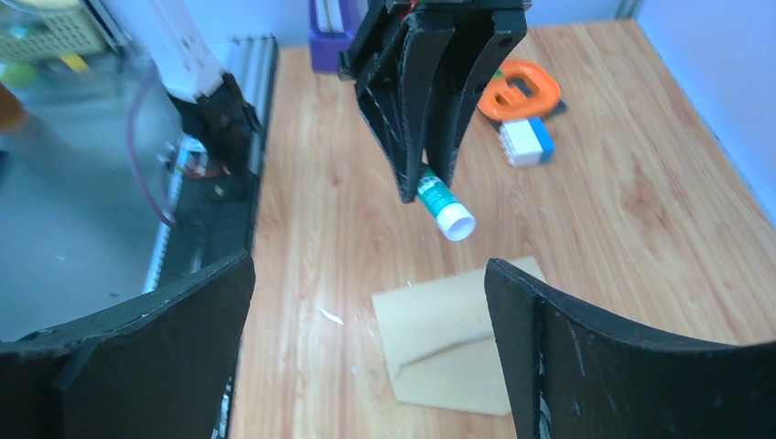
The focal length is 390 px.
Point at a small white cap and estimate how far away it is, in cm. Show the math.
Position in the image: (457, 223)
Edges: (443, 232), (468, 211)
Size in pixels = √((468 − 443)² + (232 − 211)²) = 33 px
True size ≈ 1.9 cm
Depth = focal length × true size ÷ size in pixels = 390 × 1.9 ÷ 33 = 22.5 cm
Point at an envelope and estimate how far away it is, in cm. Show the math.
Position in the image: (440, 351)
Edges: (428, 283), (451, 409)
Size in pixels = √((451 − 428)² + (409 − 283)²) = 128 px
True size ≈ 14.7 cm
Depth = focal length × true size ÷ size in pixels = 390 × 14.7 ÷ 128 = 44.8 cm
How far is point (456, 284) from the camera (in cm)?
50.3
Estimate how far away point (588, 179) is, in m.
0.575
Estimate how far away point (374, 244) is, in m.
0.541
